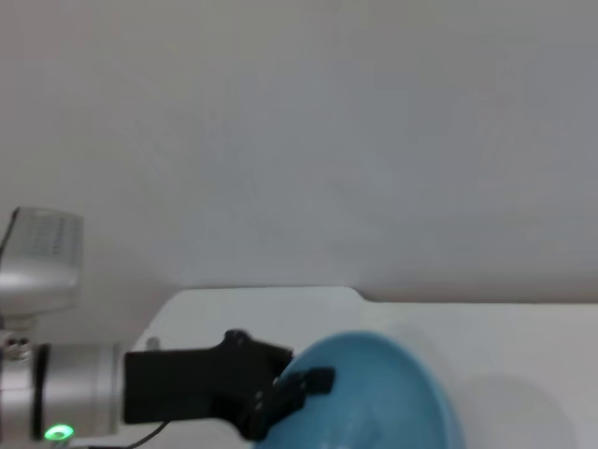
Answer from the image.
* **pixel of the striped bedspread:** Can't see any striped bedspread
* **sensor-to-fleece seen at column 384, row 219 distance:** Not in frame
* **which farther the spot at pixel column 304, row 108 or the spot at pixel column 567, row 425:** The spot at pixel column 304, row 108
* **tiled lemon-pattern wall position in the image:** Not in this picture
